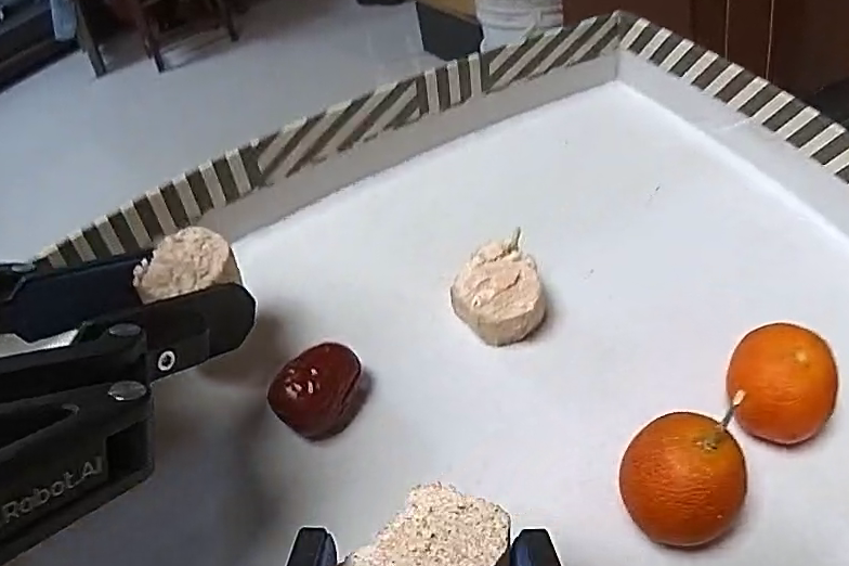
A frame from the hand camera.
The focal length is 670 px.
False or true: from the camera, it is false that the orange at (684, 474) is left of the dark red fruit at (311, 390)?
true

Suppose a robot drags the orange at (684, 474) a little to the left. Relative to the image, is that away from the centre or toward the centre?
toward the centre

